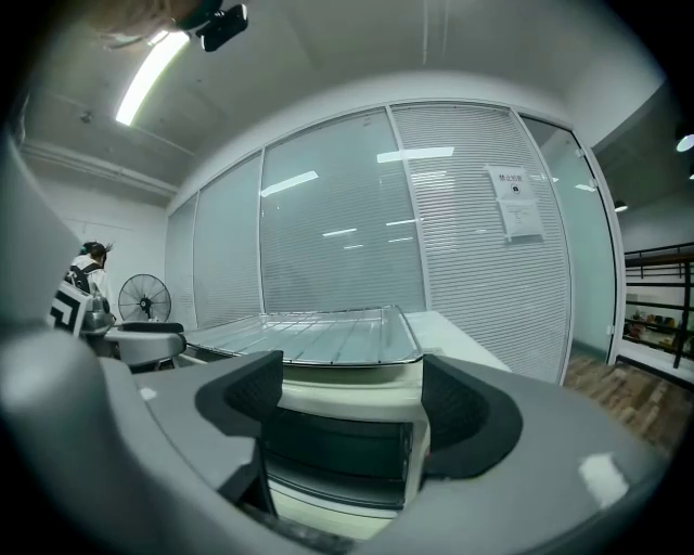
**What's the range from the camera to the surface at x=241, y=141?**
124cm

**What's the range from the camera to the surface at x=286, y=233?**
104cm

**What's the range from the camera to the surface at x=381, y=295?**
87cm

